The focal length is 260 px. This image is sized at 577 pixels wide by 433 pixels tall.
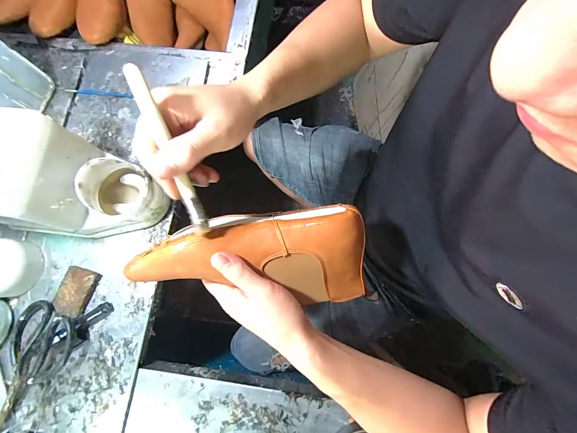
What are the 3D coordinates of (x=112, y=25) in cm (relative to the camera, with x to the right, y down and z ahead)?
(-34.9, -38.0, 52.1)

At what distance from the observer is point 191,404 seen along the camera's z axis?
0.385 metres

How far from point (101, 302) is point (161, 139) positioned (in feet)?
1.123

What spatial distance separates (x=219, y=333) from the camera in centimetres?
63.3

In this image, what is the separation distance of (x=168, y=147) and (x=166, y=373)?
35.7cm

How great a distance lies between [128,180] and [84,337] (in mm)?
249

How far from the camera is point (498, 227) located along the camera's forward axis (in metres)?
0.233

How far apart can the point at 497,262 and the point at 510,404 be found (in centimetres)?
13.0

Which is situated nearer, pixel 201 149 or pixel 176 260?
pixel 201 149

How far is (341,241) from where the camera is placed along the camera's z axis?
294mm

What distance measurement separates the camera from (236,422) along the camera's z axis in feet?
1.241

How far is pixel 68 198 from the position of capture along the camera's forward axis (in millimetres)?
369

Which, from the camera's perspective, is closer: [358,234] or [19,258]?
[358,234]

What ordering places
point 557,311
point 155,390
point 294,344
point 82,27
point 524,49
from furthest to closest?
point 82,27
point 155,390
point 294,344
point 557,311
point 524,49

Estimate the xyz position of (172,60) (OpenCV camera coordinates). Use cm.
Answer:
(-23.1, -31.0, 52.1)

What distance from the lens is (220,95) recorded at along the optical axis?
0.241 metres

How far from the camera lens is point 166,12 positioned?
0.590 metres

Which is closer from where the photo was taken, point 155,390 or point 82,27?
point 155,390

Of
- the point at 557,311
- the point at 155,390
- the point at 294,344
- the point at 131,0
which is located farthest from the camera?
the point at 131,0

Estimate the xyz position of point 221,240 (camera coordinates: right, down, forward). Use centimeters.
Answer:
(-7.0, 2.6, 27.8)

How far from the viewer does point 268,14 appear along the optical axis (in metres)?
1.277

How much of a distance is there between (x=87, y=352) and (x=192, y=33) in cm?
67.7

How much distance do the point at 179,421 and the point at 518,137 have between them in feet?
1.720
